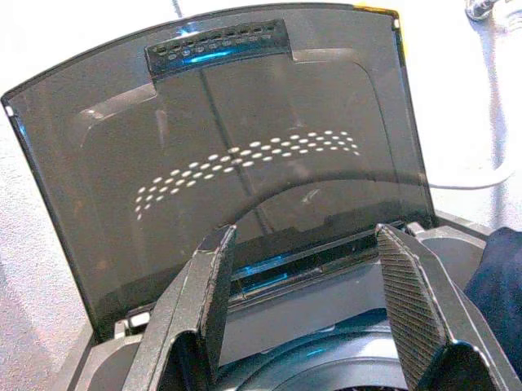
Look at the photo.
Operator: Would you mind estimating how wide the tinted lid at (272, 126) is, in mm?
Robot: About 280 mm.
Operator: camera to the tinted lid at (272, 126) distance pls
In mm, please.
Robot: About 374 mm.
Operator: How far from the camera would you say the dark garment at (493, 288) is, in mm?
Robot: About 298 mm.
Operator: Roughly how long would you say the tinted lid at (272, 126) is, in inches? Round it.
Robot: About 17 in.
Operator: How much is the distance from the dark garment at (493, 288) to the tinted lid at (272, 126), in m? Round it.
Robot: About 0.27 m.
